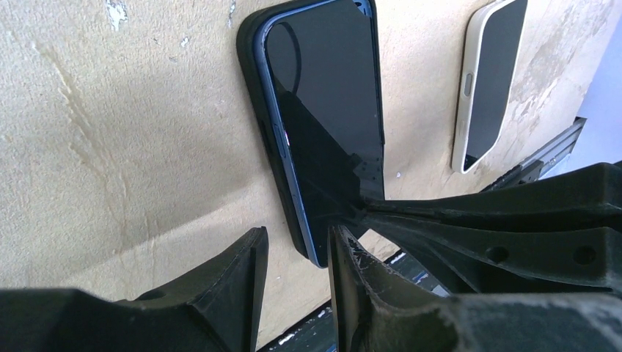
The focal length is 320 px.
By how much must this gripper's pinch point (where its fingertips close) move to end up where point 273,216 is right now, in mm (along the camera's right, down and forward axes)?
(-17, -3, 37)

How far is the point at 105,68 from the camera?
10.6 cm

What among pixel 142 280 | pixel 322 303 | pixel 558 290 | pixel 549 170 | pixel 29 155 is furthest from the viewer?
pixel 549 170

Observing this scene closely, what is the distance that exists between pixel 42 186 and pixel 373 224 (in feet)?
0.520

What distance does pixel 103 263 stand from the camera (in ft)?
0.435

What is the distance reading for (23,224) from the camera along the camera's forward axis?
0.357 feet

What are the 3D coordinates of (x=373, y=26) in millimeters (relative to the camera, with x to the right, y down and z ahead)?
(30, -78, 161)

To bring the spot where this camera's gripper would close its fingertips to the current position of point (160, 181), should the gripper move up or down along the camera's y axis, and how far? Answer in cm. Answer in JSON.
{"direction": "up", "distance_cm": 2.4}

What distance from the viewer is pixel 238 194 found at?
16.3cm

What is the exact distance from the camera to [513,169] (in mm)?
461

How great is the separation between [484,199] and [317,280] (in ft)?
0.452

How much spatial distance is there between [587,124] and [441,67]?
0.572 meters

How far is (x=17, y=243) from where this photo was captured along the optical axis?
110 mm

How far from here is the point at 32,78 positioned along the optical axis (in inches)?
3.75

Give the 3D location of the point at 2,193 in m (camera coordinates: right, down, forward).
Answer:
(-0.102, 0.005, 0.102)

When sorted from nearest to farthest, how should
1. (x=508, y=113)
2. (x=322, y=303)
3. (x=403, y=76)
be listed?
(x=403, y=76)
(x=322, y=303)
(x=508, y=113)

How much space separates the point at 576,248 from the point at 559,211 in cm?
1.9

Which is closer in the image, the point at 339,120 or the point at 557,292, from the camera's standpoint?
the point at 557,292

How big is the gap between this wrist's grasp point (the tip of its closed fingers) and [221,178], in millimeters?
46

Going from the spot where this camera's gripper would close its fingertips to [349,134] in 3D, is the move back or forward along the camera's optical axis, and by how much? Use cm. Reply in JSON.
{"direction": "forward", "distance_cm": 3.0}

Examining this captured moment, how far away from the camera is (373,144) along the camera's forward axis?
19.5 cm

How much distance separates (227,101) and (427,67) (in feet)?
0.499

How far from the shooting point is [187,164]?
0.138m

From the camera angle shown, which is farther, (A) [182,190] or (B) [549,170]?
(B) [549,170]

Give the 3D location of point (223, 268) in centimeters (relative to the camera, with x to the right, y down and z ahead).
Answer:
(-2.6, 2.6, 9.0)

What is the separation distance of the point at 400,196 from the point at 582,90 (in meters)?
0.489

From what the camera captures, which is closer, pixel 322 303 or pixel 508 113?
pixel 322 303
